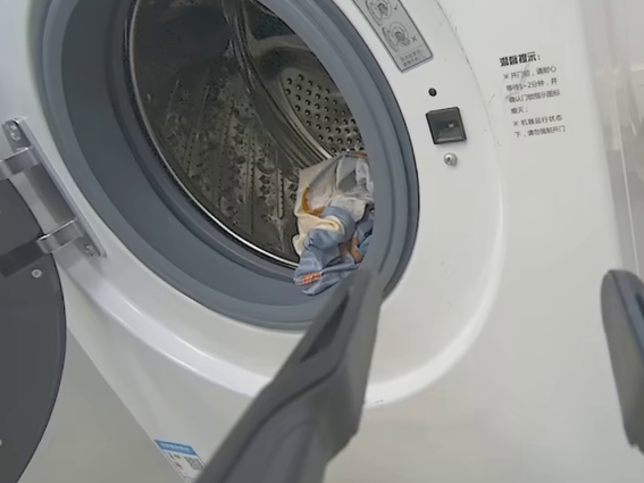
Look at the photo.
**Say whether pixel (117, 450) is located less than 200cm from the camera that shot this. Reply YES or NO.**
YES

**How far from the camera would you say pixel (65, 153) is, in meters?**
0.511m

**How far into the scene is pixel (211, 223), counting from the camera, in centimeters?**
57.8cm

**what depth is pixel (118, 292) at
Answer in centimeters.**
58.8cm

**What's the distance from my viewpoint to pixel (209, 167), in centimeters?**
63.3cm

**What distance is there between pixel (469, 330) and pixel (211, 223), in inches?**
11.6in

